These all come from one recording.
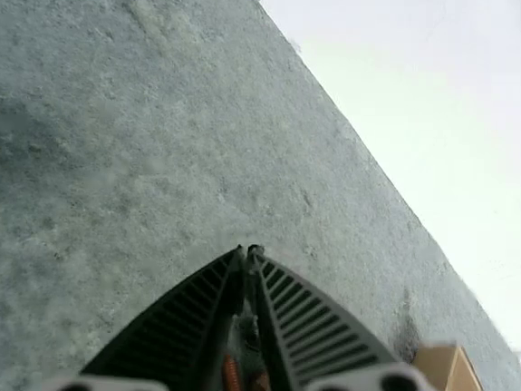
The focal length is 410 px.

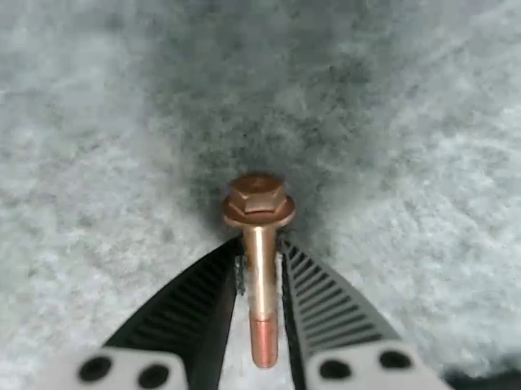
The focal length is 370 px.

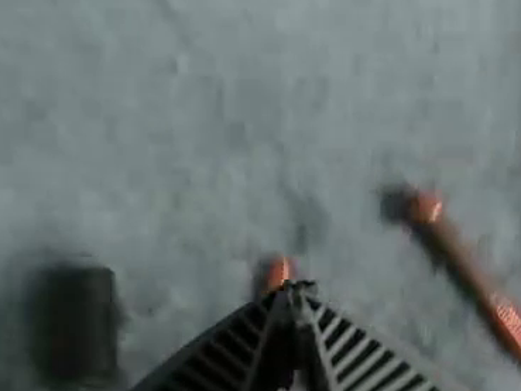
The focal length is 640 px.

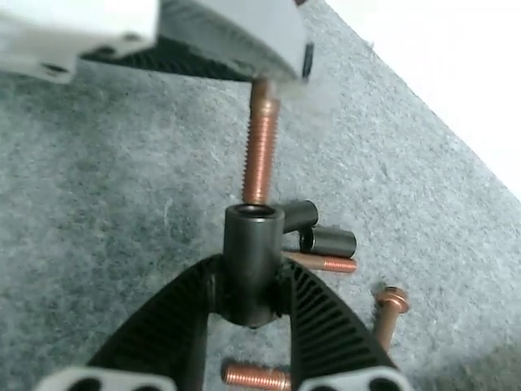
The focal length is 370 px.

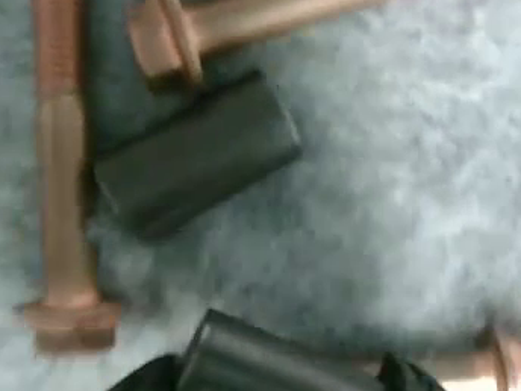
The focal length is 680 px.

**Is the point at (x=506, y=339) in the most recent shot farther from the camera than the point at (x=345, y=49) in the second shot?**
yes

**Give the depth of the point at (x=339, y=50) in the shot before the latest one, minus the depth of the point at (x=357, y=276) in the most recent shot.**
10.9 in

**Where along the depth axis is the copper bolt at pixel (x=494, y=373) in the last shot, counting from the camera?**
approximately 4.9 in

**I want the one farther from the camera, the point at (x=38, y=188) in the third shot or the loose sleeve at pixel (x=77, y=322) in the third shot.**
the point at (x=38, y=188) in the third shot

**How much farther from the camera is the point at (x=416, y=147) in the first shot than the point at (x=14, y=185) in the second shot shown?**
14.2 in

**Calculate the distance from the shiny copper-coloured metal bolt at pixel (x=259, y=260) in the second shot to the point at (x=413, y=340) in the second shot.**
approximately 3.1 in

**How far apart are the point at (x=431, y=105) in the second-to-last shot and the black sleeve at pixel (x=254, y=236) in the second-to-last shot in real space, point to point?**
approximately 15.7 in

